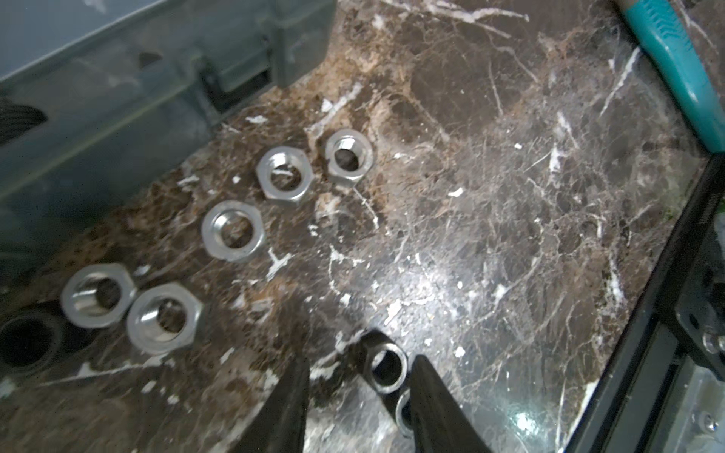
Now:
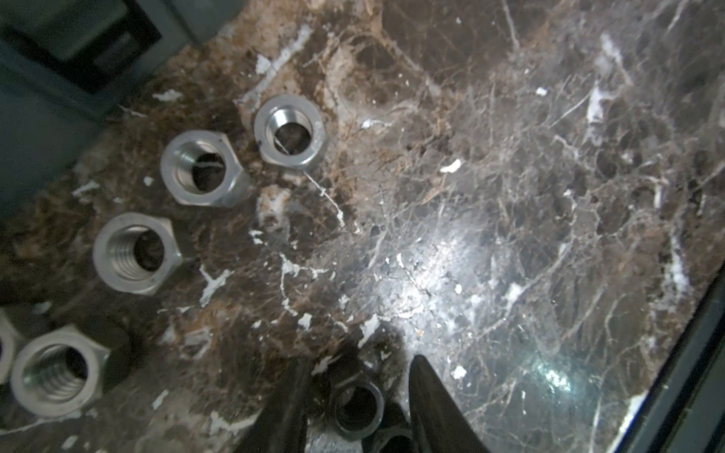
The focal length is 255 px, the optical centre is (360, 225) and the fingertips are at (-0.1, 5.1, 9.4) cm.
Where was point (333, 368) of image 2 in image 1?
[365, 340]
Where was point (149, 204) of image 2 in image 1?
[235, 197]
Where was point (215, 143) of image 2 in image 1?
[298, 157]
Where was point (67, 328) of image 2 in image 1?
[173, 284]
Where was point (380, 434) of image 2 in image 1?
[403, 391]
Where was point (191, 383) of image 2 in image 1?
[253, 343]
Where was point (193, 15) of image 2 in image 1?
[286, 68]
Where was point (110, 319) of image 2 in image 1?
[195, 284]
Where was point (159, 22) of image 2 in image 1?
[272, 72]
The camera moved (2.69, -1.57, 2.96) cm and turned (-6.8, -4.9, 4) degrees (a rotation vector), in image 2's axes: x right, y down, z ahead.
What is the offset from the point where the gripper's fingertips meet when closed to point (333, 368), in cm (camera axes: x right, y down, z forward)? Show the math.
Same point in image 1: (365, 340)
Lens distortion: small
Corrected for the turn = (365, 340) rotated by (6.8, 4.9, -4) degrees = (393, 305)
Disparity in y = 305 - 368 = -63 px
Pixels from centre = 305 - 225 = 80 px
Depth = (focal length · move down - pixels from centre · move ahead) / disparity = (255 · (-1.57) - 80 · 2.96) / (-63) = (-400.35 - 236.8) / (-63) = -637.15 / (-63) = 10.1 cm
Right of the camera ≈ -1.0 cm
Down from the camera ≈ 5.3 cm
Offset = (right, down, depth) - fingertips = (-1.0, 5.3, 10.1) - (-0.1, 5.1, 9.4) = (-0.9, 0.2, 0.7) cm
If I closed now, would that point be between the fingertips? maybe
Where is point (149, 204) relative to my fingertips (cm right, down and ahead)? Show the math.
Same point in image 1: (235, 197)
Lens distortion: small
Corrected for the turn = (235, 197) rotated by (6.8, 4.9, -4) degrees = (256, 175)
Disparity in x = 256 - 149 = 107 px
Pixels from centre = 256 - 360 = -104 px
Depth = (focal length · move right - pixels from centre · move ahead) / disparity = (255 · 2.69 - (-104) · 2.96) / 107 = (685.95 - (-307.84)) / 107 = 993.79 / 107 = 9.3 cm
Right of the camera = (x - centre x) · depth / focal length = (149 - 360) · 9.3 / 255 = -7.7 cm
Down from the camera = (y - centre y) · depth / focal length = (204 - 225) · 9.3 / 255 = -0.8 cm
Offset = (right, down, depth) - fingertips = (-7.7, -0.8, 9.3) - (-0.1, 5.1, 9.4) = (-7.6, -5.9, -0.1) cm
If I closed now, would that point be between the fingertips? no
